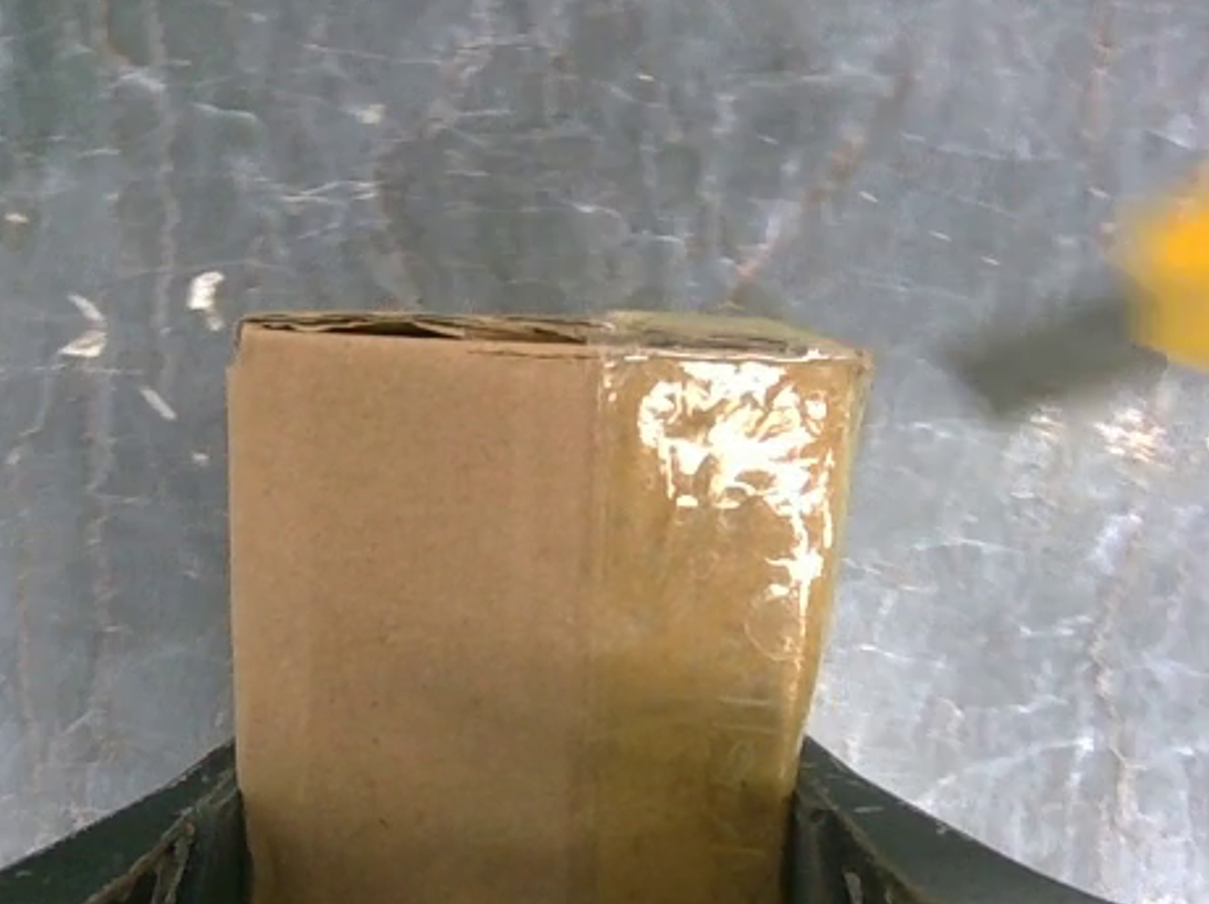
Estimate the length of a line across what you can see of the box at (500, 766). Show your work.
Actual size ≈ 5.8 cm
Edges: (239, 766), (793, 766)
Size in the image = 793 - 239 = 554 px
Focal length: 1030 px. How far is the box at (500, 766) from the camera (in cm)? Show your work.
Distance = focal length · actual size / size in the image = 1030 · 5.8 / 554 = 10.8 cm
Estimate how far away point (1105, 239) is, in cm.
19.7
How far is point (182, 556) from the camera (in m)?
0.203
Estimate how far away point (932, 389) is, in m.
0.201
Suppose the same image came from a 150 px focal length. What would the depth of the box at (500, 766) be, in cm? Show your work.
Distance = focal length · actual size / size in the image = 150 · 5.8 / 554 = 1.6 cm
